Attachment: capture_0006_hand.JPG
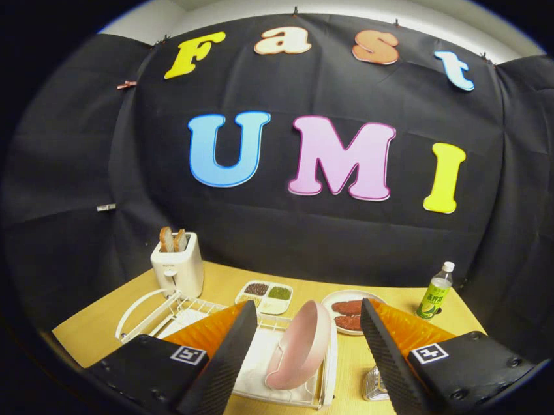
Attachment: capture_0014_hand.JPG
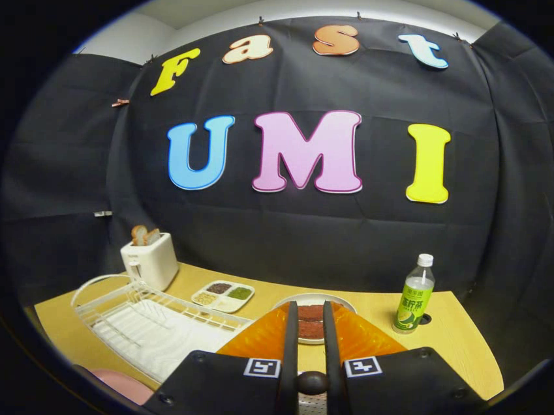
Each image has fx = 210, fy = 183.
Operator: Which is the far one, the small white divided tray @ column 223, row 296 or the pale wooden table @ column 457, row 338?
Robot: The small white divided tray.
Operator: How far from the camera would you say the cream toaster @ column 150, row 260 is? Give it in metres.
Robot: 0.519 m.
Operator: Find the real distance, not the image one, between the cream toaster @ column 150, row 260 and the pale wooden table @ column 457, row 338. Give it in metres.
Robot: 0.802 m.
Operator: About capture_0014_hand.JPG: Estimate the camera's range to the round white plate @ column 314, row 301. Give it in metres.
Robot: 0.495 m.
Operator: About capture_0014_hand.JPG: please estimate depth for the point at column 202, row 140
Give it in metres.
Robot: 0.749 m.
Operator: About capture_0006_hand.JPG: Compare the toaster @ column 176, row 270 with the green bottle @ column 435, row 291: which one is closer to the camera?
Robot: The green bottle.
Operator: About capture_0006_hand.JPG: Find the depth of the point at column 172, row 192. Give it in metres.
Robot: 0.799 m.
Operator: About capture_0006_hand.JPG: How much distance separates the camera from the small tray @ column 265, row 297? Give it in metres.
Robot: 0.573 m.
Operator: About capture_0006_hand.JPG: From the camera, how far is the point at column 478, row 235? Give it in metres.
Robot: 0.606 m.
